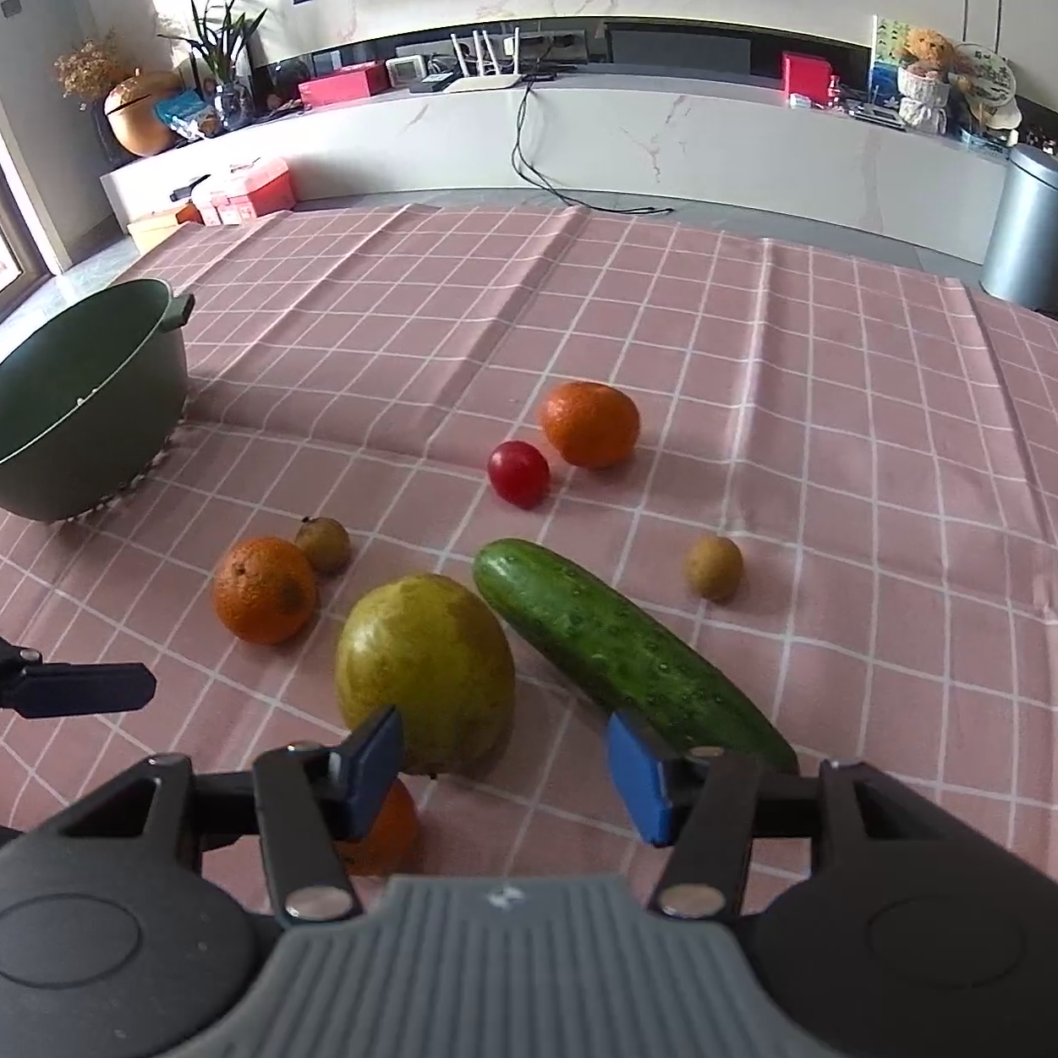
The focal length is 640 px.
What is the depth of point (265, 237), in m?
0.578
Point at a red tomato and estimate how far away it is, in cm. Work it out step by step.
Position in the image: (519, 474)
Edge pixels: (489, 458), (551, 489)
Apparent size = √((551 − 489)² + (489 − 458)²) = 69 px
Physical size ≈ 3.3 cm
Depth = focal length × physical size ÷ apparent size = 640 × 3.3 ÷ 69 = 30.6 cm
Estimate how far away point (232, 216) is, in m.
1.639
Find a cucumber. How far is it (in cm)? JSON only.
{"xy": [627, 648], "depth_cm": 21.1}
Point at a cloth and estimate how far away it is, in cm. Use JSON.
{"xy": [898, 424], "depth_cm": 30.9}
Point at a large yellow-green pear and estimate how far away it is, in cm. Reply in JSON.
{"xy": [426, 669], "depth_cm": 19.4}
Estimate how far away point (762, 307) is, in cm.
38.4
